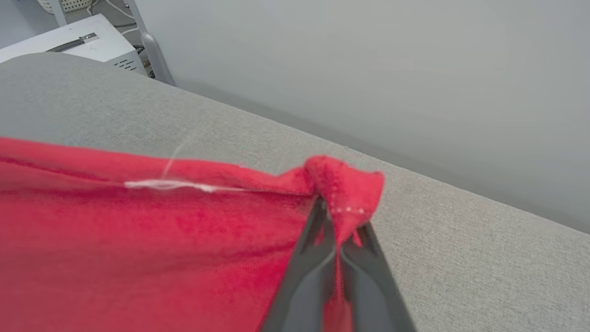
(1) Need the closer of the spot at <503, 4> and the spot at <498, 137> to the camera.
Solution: The spot at <503, 4>
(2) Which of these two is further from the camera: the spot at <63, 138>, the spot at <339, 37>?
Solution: The spot at <339, 37>
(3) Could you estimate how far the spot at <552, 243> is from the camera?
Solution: 29.9 centimetres
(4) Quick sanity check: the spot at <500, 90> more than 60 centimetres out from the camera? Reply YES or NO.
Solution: NO
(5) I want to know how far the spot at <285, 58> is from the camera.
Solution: 55.8 centimetres
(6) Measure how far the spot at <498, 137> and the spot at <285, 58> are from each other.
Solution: 34.5 centimetres
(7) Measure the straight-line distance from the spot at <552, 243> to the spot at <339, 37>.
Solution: 35.7 centimetres
